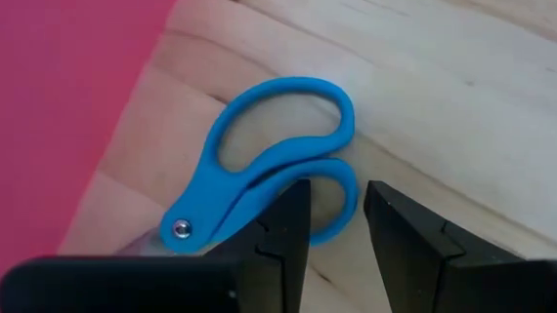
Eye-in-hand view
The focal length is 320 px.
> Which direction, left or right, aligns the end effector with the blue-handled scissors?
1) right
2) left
2
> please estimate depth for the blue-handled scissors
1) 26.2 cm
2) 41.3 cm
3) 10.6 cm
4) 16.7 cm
3
